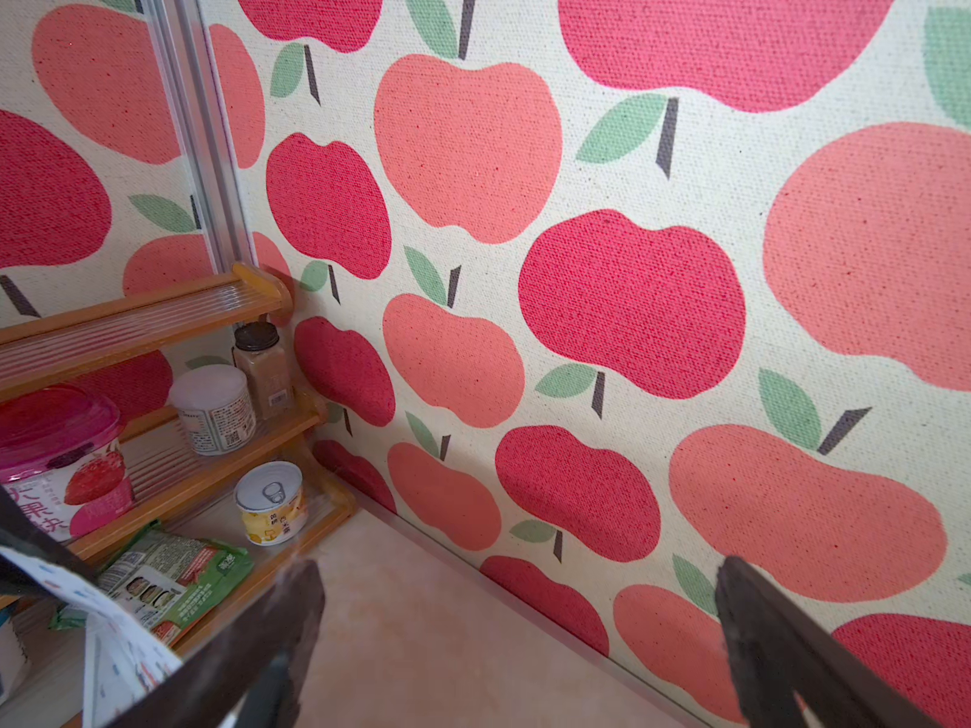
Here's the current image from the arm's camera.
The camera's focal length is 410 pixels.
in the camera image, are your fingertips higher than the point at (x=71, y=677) yes
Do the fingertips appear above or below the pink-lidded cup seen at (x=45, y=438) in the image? below
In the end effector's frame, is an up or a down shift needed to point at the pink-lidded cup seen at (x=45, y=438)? down
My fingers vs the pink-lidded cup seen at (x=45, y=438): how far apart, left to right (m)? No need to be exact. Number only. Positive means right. -0.38
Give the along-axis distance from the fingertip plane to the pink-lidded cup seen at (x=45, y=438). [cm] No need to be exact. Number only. 20
